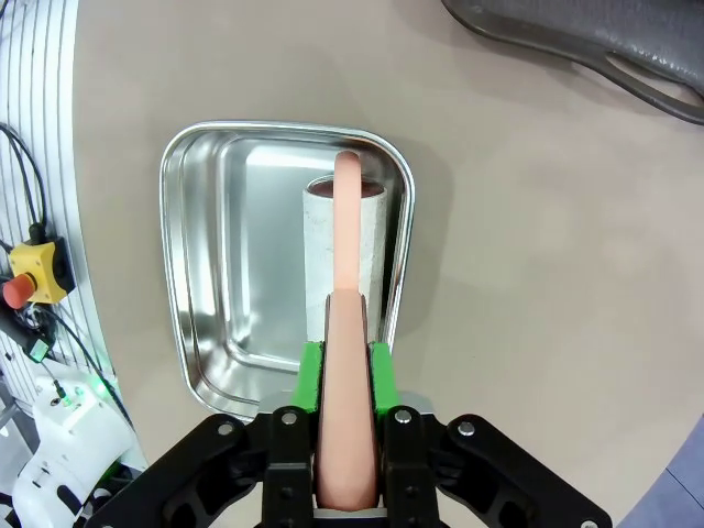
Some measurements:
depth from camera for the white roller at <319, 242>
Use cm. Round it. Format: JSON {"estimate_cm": 19}
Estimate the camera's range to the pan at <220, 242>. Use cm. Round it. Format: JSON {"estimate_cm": 25}
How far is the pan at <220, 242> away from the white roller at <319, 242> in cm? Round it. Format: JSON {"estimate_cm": 9}
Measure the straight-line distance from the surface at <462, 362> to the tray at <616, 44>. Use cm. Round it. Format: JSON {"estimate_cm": 24}
